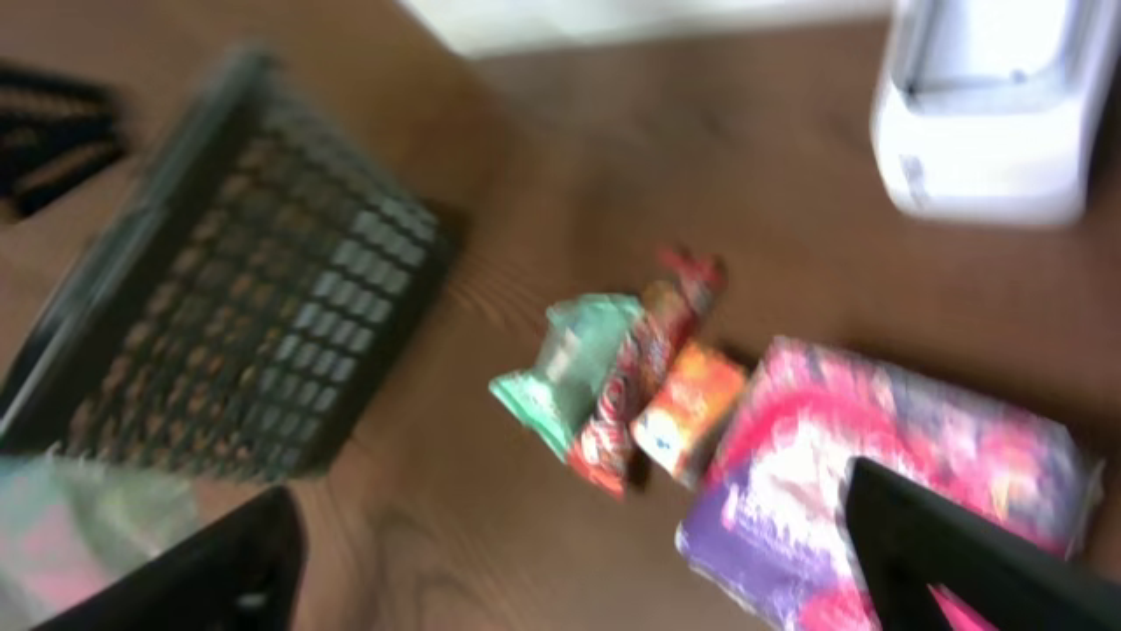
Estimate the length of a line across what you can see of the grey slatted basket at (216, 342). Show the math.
True size ~ 33.8 cm
Opposite edges: (129, 463), (358, 152)
Apparent size = sqrt((358 - 129)**2 + (463 - 152)**2) = 386 px
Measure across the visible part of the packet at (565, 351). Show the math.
True size ~ 11.3 cm
Opposite edges: (525, 424), (598, 295)
Apparent size = sqrt((598 - 525)**2 + (424 - 295)**2) = 148 px
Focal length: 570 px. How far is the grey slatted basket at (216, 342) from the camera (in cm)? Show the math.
Depth = focal length * true size / apparent size = 570 * 33.8 / 386 = 49.9 cm
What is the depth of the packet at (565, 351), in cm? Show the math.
Depth = focal length * true size / apparent size = 570 * 11.3 / 148 = 43.5 cm
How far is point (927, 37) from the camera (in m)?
0.29
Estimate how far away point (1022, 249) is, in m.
0.29
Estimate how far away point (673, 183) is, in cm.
48.1
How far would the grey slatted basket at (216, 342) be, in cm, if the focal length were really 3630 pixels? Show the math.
Depth = focal length * true size / apparent size = 3630 * 33.8 / 386 = 317.9 cm
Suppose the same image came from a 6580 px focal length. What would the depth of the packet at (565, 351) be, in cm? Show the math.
Depth = focal length * true size / apparent size = 6580 * 11.3 / 148 = 502.4 cm
